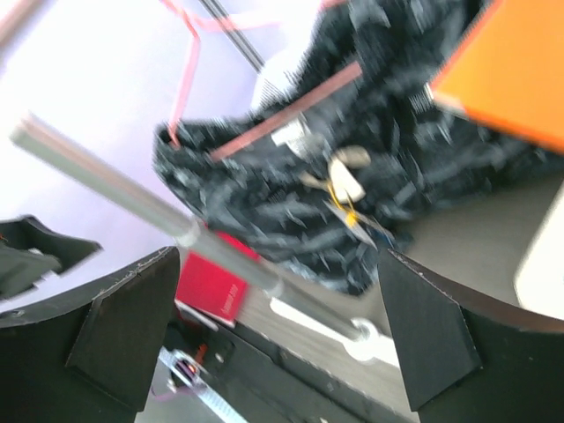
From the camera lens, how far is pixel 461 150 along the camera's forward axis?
1.125 feet

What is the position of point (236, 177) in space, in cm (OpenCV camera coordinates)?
(-5.8, -4.2, 43.1)

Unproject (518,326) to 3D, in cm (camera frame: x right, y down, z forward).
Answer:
(4.1, 2.0, 6.0)

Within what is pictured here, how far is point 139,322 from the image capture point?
106 millimetres

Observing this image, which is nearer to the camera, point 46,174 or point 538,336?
point 538,336

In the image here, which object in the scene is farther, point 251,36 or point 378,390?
point 251,36

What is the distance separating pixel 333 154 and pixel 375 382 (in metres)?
0.352

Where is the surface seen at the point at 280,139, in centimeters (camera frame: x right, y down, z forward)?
(-0.3, -7.7, 37.2)

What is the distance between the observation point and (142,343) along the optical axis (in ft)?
0.352

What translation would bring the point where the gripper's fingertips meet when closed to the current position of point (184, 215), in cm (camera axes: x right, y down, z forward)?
(-7.4, -1.5, 11.9)

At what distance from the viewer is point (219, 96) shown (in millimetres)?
1016

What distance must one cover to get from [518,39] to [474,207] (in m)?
0.415

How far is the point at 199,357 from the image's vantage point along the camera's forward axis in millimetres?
691

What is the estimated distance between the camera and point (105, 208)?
0.832m

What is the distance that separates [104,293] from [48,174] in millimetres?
804

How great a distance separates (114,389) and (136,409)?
19 mm

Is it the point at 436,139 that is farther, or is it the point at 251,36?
the point at 251,36

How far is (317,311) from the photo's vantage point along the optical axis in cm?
40.9

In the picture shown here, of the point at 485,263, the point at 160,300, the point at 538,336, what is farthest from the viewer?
the point at 485,263

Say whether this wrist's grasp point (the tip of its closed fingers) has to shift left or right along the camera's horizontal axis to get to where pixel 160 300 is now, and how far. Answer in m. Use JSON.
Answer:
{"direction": "left", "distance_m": 0.041}

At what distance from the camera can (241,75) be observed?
1061 millimetres

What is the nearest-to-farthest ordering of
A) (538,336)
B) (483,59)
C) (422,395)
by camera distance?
(538,336) → (422,395) → (483,59)

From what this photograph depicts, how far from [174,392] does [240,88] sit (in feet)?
2.749

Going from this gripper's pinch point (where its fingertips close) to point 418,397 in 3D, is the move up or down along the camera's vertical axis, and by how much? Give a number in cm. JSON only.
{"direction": "down", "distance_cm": 3.7}

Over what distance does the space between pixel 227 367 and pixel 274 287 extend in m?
0.389

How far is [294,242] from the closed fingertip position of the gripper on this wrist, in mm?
387

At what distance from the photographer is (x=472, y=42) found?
0.621 feet
